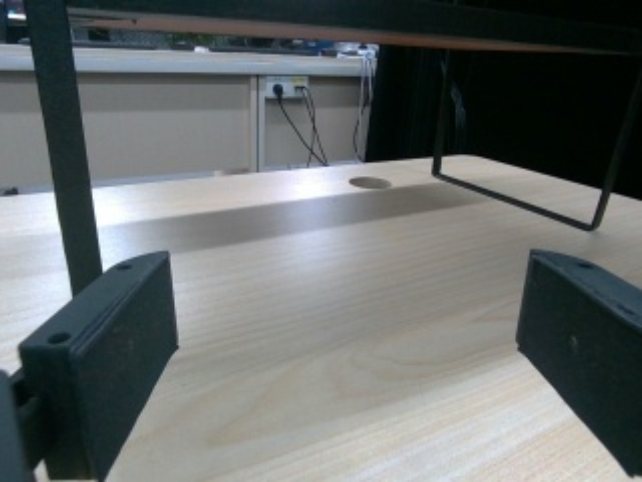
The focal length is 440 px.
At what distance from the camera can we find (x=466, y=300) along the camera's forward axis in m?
0.296

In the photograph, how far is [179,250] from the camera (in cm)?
34.6

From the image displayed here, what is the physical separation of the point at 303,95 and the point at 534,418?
137.7 cm

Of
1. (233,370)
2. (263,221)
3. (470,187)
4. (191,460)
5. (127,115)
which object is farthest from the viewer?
(127,115)

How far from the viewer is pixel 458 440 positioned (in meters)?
0.184

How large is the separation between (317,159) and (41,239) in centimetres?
126.9

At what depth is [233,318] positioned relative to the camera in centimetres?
26.0

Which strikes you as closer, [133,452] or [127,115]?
[133,452]

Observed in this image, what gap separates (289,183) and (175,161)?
921 mm

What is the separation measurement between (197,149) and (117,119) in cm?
24.2

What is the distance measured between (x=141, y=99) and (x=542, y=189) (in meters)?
1.088

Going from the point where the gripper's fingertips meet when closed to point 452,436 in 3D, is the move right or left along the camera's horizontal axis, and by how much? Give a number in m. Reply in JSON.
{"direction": "right", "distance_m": 0.048}

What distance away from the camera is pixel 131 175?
1297mm

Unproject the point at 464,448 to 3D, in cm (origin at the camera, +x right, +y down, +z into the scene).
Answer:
(5.9, 8.6, 18.0)

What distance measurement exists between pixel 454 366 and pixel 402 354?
0.090 ft

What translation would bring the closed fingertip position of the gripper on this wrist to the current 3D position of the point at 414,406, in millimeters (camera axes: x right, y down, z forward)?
(35, 68, 87)

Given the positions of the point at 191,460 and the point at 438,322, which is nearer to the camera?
the point at 191,460

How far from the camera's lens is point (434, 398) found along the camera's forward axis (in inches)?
8.13

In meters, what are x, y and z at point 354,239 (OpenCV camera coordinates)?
(0.029, -0.001, 0.384)

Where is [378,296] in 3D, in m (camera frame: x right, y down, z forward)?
(0.038, 0.037, 0.295)

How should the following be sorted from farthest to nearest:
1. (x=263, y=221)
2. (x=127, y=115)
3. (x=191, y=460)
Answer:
(x=127, y=115)
(x=263, y=221)
(x=191, y=460)

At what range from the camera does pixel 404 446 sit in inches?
7.04

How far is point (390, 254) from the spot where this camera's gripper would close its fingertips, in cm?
25.2

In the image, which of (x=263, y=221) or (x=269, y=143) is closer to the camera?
(x=263, y=221)

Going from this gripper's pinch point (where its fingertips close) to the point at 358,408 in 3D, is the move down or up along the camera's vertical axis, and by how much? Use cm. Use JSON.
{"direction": "down", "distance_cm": 6.8}

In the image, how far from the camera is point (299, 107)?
1.459 meters

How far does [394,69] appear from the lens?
127.6 centimetres
